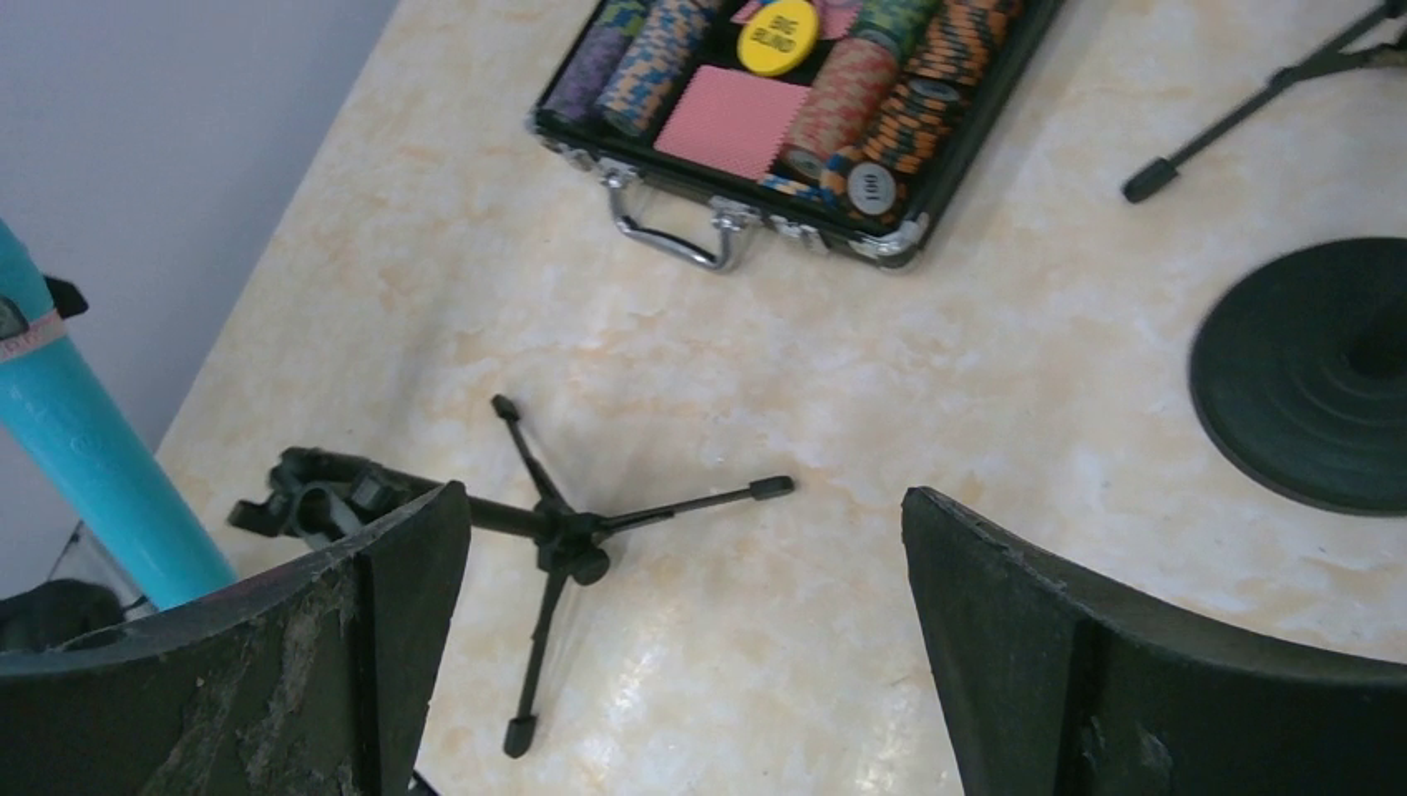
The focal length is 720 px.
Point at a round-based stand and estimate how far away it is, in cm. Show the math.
Location: (1301, 339)
Opposite edges: (1298, 252), (1298, 499)
Apparent span = 499 - 252 = 247 px
Actual span ~ 10.1 cm
Distance = focal length * actual span / apparent span = 720 * 10.1 / 247 = 29.4 cm
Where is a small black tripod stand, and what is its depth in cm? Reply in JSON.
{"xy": [1326, 62], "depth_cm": 28.7}
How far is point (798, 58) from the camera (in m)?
0.425
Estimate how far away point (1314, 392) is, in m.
0.269
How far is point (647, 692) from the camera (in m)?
0.374
